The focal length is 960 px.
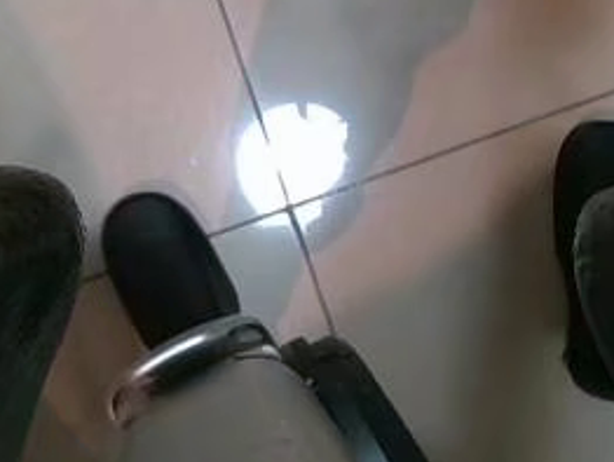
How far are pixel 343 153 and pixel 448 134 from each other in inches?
2.99

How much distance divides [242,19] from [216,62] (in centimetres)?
3.4

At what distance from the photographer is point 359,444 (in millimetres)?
276

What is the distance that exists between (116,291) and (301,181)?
5.84 inches

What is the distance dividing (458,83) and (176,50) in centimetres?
19.8

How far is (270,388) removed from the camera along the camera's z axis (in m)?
0.28

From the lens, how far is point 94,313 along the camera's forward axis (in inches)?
25.68

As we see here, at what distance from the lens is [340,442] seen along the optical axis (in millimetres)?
254

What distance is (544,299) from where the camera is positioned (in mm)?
699

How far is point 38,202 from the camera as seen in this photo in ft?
0.31

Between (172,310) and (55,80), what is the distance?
17.0cm

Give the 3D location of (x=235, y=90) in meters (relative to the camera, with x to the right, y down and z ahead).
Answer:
(-0.050, -0.096, 0.636)

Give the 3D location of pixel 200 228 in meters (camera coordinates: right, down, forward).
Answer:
(-0.075, -0.003, 0.652)

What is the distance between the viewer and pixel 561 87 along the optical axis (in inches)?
26.59

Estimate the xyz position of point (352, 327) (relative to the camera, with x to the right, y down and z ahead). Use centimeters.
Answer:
(3.0, 6.6, 67.7)

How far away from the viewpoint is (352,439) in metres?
0.27

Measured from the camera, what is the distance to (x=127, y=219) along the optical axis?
0.64 metres
